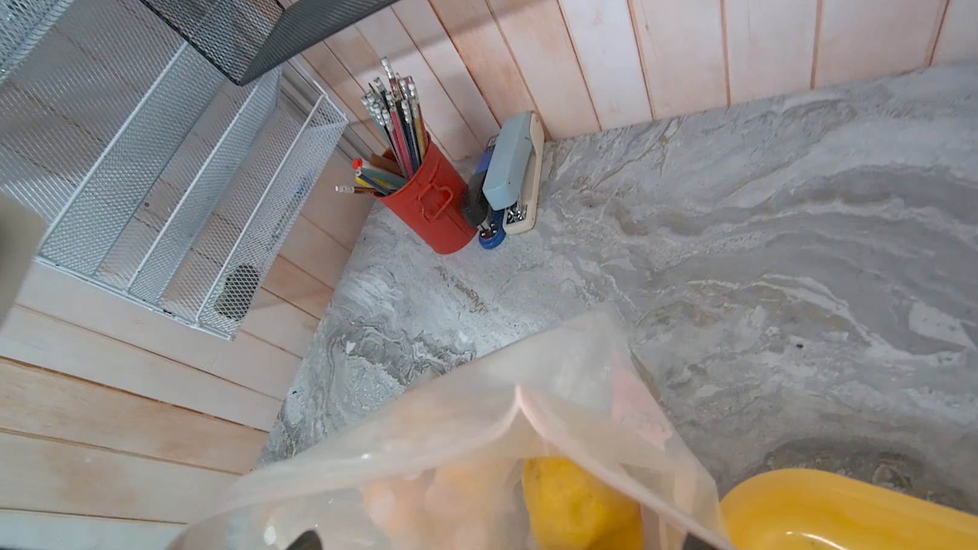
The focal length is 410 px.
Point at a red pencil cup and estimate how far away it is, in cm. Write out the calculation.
Pixel: (425, 201)
Endpoints: (412, 177), (474, 233)
Span in the image = √((474 - 412)² + (233 - 177)²) = 84 px
Physical span ≈ 10.7 cm
Depth = focal length · physical span / span in the image = 410 · 10.7 / 84 = 52.2 cm
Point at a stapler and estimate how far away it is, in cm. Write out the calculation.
Pixel: (514, 169)
Endpoints: (506, 232), (517, 115)
Span in the image = √((517 - 506)² + (232 - 115)²) = 118 px
Physical span ≈ 14.2 cm
Depth = focal length · physical span / span in the image = 410 · 14.2 / 118 = 49.3 cm
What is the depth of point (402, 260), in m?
0.61
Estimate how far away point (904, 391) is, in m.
0.26
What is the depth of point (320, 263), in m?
0.70
